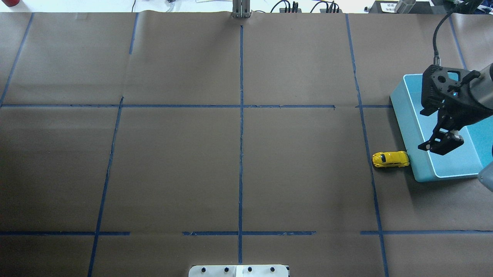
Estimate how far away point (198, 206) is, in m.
0.783
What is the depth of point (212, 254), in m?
0.737
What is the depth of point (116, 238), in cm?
74.8
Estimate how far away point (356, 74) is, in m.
0.943
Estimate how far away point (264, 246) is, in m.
0.742
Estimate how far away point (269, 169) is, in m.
0.825
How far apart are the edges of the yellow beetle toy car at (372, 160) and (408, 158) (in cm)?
10.7
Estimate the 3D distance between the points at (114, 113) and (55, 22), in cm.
48.0
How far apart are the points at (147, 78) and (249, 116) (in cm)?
38.1
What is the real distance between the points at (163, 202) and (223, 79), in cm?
44.9
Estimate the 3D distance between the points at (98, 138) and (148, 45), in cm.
37.4
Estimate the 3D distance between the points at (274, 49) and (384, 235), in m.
0.703
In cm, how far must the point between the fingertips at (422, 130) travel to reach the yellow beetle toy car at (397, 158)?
18.7
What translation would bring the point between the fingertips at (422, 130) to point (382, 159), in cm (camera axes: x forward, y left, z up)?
16.7, 1.1, -8.0
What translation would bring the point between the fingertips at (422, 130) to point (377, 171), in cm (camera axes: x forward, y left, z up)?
19.1, 1.3, -12.0
